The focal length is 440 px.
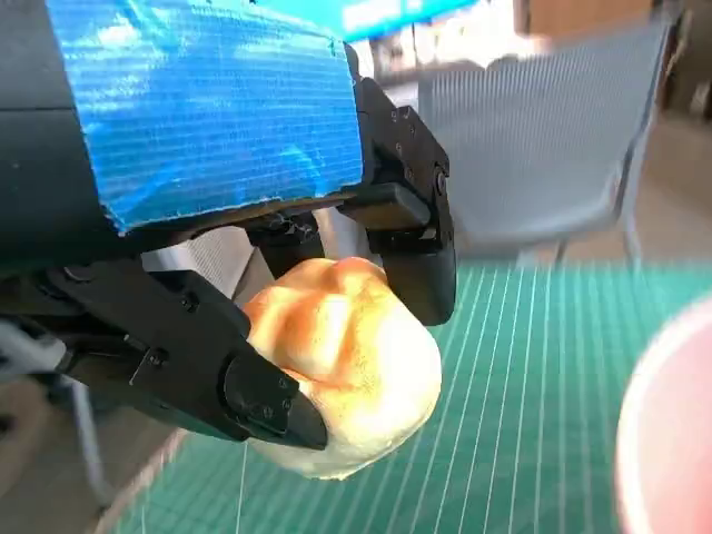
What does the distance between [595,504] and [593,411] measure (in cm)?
5.3

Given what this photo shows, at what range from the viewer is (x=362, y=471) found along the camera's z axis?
0.712 feet

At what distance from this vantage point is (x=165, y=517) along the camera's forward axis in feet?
0.705

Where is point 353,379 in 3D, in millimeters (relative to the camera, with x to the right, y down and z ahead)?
(0, 32, 128)

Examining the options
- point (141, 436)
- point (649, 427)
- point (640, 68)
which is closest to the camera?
point (649, 427)

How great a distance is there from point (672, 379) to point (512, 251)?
0.871 m

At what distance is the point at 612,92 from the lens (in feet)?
2.504

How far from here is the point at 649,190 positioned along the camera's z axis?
6.324 ft

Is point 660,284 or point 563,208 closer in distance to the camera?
point 660,284

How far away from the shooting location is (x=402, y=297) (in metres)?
0.136

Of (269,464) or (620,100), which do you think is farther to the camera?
(620,100)

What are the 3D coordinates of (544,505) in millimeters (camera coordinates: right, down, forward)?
(81, 100, 184)

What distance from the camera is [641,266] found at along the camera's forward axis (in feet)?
1.051

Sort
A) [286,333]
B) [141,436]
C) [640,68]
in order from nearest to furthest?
[286,333] → [640,68] → [141,436]

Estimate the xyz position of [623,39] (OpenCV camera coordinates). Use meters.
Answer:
(0.435, -0.373, 0.698)

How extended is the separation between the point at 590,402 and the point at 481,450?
65mm

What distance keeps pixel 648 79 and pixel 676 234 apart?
1.077 m

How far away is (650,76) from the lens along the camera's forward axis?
74.0 cm

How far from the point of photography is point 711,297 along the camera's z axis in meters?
0.271

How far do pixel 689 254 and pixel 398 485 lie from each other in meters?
1.670

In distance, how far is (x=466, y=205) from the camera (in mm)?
917

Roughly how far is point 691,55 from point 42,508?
134.15 inches

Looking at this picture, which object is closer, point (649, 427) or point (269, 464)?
point (649, 427)
